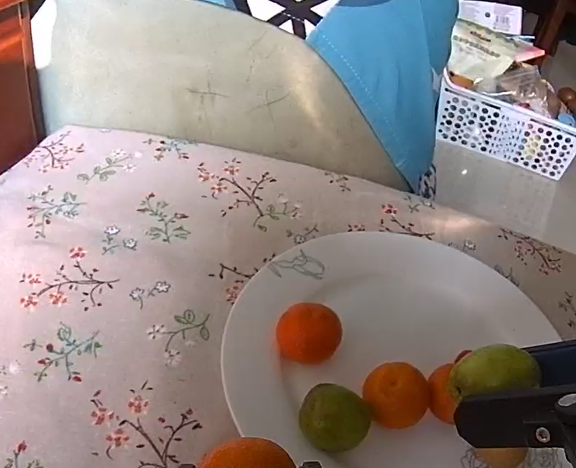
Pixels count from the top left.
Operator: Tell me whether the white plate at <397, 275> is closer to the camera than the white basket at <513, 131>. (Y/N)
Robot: Y
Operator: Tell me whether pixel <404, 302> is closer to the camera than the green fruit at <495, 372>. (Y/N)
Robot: N
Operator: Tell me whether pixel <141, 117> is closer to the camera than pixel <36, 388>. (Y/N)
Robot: N
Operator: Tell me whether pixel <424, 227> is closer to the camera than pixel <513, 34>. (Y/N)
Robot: Y
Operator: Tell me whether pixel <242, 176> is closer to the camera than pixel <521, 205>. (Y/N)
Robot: Y
